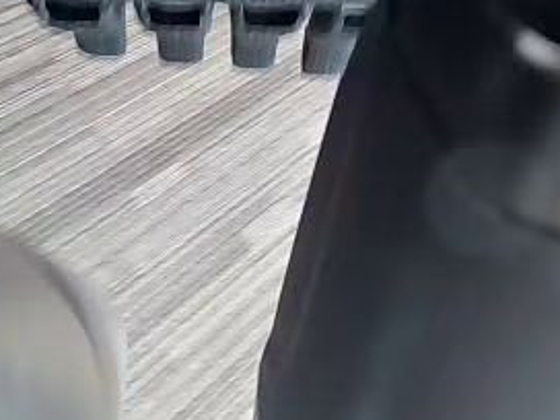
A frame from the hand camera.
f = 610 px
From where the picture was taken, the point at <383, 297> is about 2 in away.
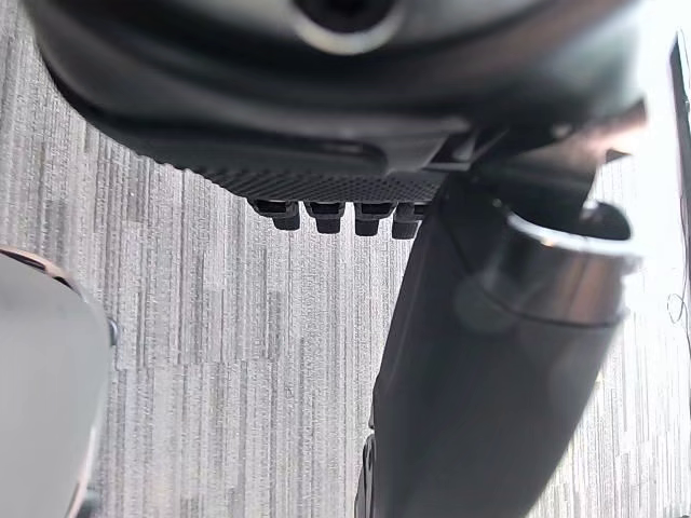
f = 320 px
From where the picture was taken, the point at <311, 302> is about 25 in away.
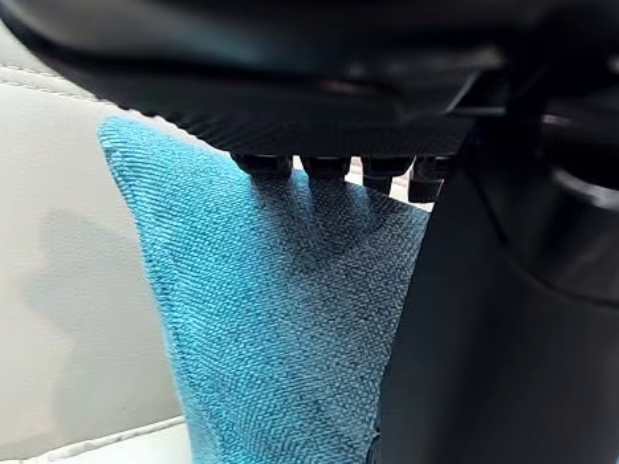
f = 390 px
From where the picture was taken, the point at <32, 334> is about 8 in away.
